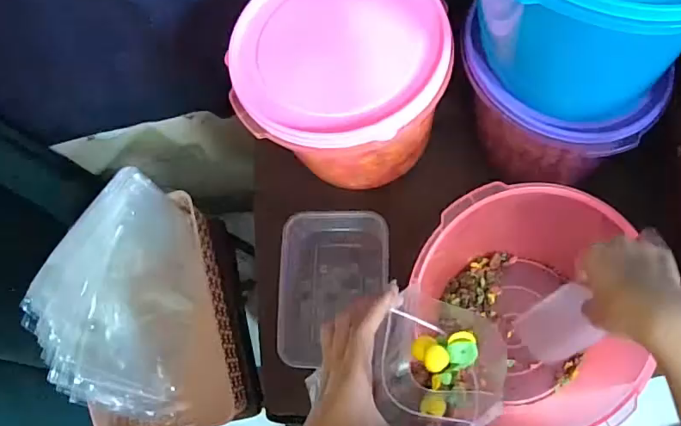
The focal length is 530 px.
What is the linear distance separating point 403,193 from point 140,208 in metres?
0.34

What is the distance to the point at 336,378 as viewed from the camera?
0.33 m

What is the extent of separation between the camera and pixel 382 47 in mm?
456

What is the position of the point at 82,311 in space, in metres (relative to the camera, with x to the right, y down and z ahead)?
(-0.354, 0.130, 0.650)

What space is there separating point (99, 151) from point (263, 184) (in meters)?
0.51

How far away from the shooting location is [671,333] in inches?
10.23

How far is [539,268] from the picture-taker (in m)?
0.57

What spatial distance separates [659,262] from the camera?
30.6 cm

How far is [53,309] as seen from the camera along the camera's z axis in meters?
0.64

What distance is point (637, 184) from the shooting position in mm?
1038

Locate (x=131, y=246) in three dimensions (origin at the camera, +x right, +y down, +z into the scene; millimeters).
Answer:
(-281, 43, 670)

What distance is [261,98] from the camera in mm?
468

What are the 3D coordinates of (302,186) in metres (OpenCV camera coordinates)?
(-0.044, -0.031, 0.620)

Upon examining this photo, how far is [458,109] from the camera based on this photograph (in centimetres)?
59.1
